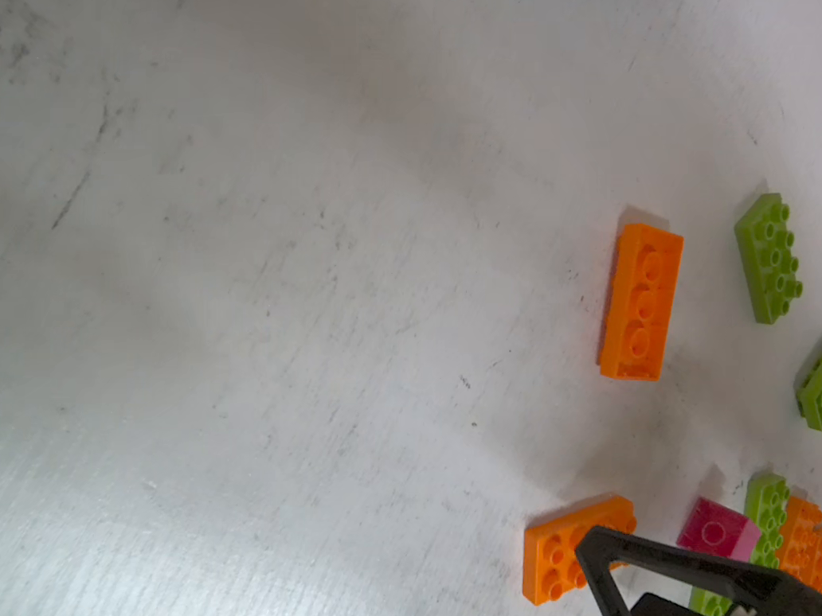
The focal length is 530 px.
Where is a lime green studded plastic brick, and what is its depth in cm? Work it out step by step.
Location: (762, 230)
Edge pixels: (757, 199), (780, 316)
Span in pixels = sqrt((780 - 757)^2 + (316 - 199)^2) = 119 px
Actual span: about 6.4 cm
Depth = focal length * actual span / span in pixels = 530 * 6.4 / 119 = 28.5 cm
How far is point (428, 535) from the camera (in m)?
0.21
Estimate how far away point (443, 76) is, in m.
0.18
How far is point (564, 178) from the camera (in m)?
0.22
